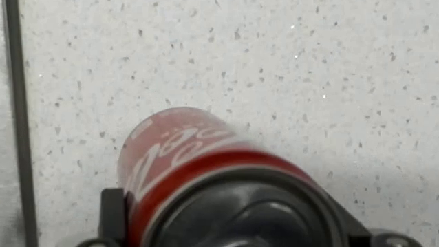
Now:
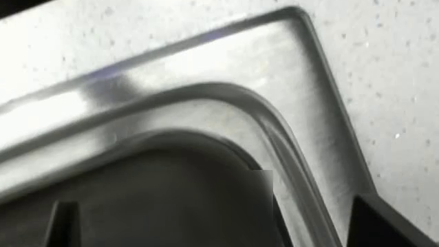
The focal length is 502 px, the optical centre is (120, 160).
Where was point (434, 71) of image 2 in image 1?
out of view
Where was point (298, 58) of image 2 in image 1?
out of view
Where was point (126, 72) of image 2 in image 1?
out of view
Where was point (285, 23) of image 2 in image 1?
out of view
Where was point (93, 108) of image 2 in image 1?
out of view
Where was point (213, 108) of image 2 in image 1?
out of view
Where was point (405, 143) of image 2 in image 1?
out of view
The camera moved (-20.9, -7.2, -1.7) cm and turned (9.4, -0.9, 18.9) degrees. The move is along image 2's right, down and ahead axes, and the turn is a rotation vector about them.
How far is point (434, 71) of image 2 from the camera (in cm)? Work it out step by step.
Match in image 1: out of view, so can't triangulate
Depth by eye ≈ 26.2 cm
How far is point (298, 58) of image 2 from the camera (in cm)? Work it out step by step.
Match in image 1: out of view, so can't triangulate
Depth by eye ≈ 25.5 cm
